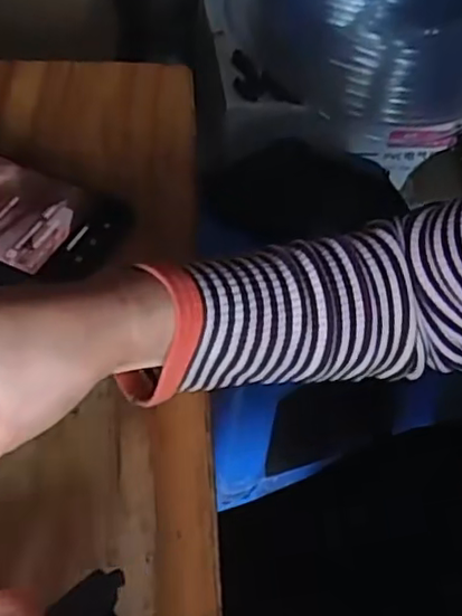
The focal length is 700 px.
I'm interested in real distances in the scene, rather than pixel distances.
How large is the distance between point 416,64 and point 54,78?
20.33 inches

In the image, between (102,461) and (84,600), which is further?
(102,461)

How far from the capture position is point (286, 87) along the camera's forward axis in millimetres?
939

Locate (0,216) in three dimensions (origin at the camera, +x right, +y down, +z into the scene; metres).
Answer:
(-0.132, -0.053, 0.410)

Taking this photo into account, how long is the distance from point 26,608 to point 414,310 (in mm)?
228

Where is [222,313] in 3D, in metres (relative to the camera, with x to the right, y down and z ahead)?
(-0.003, 0.002, 0.303)

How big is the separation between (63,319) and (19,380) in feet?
0.089

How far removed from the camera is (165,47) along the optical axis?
3.677ft

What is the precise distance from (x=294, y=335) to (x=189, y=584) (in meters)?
0.120

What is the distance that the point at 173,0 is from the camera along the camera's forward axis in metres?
1.162

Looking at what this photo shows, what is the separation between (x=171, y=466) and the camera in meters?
0.330

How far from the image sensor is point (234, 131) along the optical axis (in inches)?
35.63

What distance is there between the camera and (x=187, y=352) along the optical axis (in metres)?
0.300

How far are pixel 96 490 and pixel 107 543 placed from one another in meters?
0.026

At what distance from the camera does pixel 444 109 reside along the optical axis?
0.927 m

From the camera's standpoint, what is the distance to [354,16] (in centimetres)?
84.9

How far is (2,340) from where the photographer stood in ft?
0.818

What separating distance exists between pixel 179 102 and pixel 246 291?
0.839ft

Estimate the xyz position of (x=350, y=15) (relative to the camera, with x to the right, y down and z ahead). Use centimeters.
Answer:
(14.9, -36.2, 85.0)
